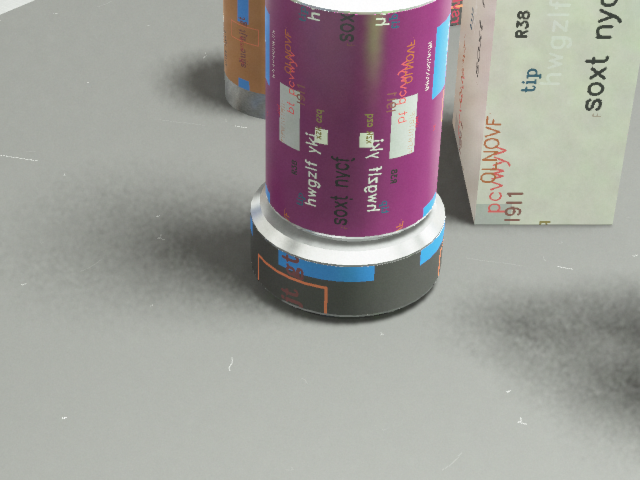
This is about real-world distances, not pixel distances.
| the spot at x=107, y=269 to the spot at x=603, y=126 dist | 23 cm. |
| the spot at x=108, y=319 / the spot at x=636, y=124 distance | 31 cm. |
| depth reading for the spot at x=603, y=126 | 62 cm. |
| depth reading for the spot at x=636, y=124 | 73 cm. |
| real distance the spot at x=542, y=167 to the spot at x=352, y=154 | 12 cm. |
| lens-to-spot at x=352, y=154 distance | 54 cm. |
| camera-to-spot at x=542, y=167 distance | 63 cm. |
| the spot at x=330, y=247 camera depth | 57 cm. |
